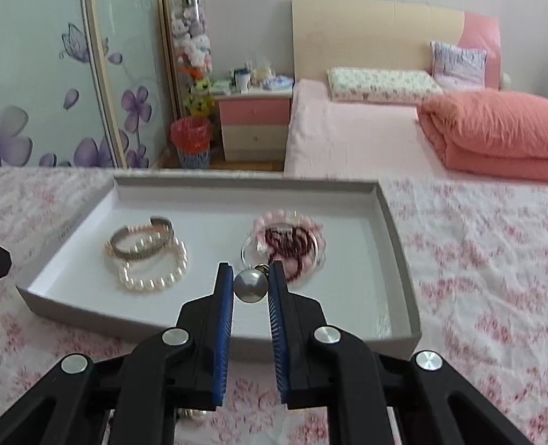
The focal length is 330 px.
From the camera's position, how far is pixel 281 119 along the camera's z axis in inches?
75.70

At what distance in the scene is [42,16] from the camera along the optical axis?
0.885 m

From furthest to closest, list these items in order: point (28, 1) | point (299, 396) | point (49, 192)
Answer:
1. point (28, 1)
2. point (49, 192)
3. point (299, 396)

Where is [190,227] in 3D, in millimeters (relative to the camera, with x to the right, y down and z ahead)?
(-90, 6, 351)

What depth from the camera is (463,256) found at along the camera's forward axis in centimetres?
29.8

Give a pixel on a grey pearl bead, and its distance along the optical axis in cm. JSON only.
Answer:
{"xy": [250, 284], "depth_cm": 12.3}

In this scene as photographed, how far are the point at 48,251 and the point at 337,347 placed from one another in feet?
1.013

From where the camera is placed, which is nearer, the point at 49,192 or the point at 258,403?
the point at 258,403

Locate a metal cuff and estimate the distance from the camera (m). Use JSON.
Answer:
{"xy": [139, 243], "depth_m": 0.310}

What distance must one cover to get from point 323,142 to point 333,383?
1.263 m

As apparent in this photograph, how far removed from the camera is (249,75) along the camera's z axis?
193.7 cm

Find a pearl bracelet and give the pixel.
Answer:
[152,272]

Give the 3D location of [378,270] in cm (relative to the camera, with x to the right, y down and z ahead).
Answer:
(9.5, 4.5, 29.1)

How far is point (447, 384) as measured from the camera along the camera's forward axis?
5.7 cm

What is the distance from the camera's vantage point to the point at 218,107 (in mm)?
2012

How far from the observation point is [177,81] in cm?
219.0

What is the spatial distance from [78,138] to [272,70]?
135.9cm

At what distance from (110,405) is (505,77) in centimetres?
259.9

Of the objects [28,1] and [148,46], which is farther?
[148,46]

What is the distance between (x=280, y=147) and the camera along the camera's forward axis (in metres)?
2.031
